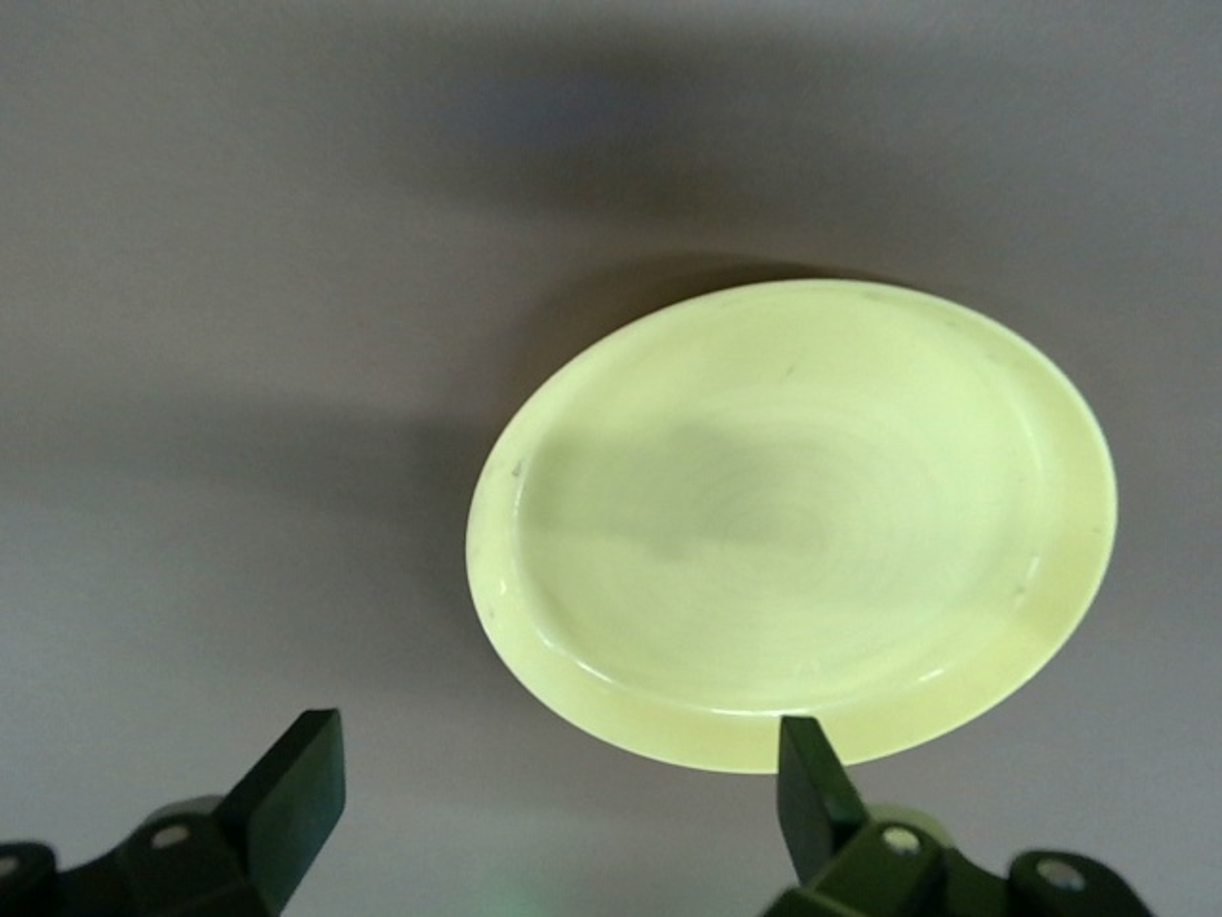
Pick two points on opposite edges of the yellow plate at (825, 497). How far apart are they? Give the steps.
Actual span ~ 18.2 cm
Edge pixels: (468, 526), (1114, 526)
Span in the image = 1114 - 468 = 646 px
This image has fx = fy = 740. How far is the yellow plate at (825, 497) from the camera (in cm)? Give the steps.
Depth = focal length * actual span / span in the image = 740 * 18.2 / 646 = 20.8 cm
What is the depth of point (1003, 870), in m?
0.319
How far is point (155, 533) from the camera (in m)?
0.243
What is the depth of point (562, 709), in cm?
25.7
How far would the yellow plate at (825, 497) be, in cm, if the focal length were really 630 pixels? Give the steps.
Depth = focal length * actual span / span in the image = 630 * 18.2 / 646 = 17.7 cm
